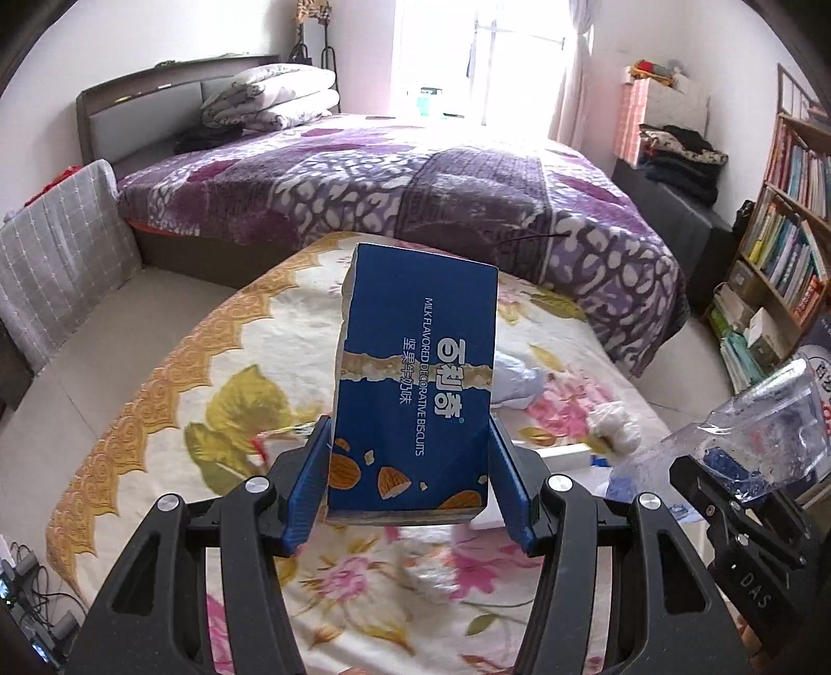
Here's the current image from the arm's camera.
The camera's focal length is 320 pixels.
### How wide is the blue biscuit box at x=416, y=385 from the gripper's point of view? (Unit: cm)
Approx. 5.4cm.

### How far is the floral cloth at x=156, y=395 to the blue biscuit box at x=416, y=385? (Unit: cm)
Approx. 34.3cm.

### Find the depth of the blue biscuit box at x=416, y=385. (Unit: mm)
Approx. 106mm.

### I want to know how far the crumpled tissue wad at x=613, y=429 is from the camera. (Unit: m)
Approx. 0.262m.

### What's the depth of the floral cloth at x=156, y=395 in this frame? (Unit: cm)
Approx. 28.0cm.

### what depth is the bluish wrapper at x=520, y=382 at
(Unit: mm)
Approx. 282mm.

